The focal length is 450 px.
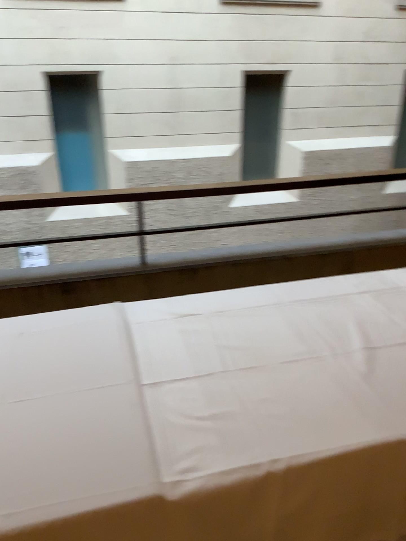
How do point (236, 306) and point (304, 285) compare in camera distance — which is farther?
point (304, 285)

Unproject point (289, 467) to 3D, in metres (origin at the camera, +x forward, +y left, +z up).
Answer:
(0.98, -0.19, -0.44)

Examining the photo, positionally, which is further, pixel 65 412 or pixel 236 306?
pixel 236 306

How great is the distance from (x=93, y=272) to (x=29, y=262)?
0.34 m

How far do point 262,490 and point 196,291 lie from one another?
1.62m

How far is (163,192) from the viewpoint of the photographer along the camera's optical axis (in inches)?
98.3

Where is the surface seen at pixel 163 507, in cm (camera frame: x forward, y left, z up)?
(92, 8, -50)

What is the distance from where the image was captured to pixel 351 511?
1.10m

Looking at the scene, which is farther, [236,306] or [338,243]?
[338,243]

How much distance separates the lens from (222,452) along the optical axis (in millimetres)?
1004

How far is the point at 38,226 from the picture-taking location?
93.3 inches

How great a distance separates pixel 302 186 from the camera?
2693 millimetres

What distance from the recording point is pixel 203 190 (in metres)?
2.55

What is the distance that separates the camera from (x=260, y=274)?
2705 mm

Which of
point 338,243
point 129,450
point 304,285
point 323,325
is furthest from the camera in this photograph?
point 338,243

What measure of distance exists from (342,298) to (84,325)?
3.09 feet

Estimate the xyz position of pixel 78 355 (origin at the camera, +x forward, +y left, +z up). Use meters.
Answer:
(1.35, 0.37, -0.27)

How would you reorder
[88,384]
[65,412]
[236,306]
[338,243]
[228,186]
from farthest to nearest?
[338,243] → [228,186] → [236,306] → [88,384] → [65,412]

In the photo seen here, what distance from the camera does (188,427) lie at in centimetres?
108

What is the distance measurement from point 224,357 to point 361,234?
1.96 m

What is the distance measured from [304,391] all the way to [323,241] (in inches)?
74.2

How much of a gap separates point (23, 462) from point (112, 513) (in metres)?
0.24

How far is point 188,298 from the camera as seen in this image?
1.69m
